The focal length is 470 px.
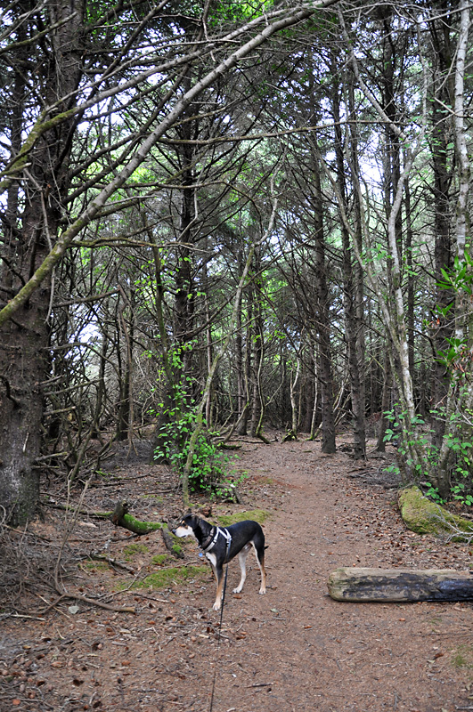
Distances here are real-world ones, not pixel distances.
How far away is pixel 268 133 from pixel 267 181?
10084 millimetres

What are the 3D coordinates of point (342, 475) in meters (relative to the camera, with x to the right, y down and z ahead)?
(2.92, 3.30, 13.05)

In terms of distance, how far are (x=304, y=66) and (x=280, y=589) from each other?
41.1ft

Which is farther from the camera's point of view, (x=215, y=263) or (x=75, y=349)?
(x=215, y=263)

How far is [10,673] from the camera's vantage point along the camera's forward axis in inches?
133

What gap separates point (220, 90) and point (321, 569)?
8.68 metres

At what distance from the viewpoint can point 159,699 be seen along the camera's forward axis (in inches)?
138

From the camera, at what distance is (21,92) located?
721 cm

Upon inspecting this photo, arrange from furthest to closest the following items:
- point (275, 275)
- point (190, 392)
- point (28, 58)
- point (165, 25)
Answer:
point (275, 275) > point (190, 392) > point (165, 25) > point (28, 58)

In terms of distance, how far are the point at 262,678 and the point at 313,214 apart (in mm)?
14625

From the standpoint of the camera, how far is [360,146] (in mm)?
13641

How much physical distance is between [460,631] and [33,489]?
4.48 m

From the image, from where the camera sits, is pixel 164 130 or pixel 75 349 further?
pixel 75 349

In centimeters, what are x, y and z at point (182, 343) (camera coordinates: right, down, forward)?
(-112, -27, 979)

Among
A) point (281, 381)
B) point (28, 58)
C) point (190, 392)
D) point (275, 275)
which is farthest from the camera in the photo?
point (281, 381)

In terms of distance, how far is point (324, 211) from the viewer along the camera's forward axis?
1532cm

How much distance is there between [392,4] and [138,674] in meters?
8.47

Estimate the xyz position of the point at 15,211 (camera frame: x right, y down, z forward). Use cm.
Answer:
(-348, -228, 748)

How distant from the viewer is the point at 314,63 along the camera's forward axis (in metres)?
12.5

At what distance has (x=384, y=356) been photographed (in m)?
20.5

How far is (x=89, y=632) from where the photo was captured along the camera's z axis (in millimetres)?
4145

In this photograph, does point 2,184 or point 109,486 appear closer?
point 2,184

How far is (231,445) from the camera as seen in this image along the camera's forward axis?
644 inches
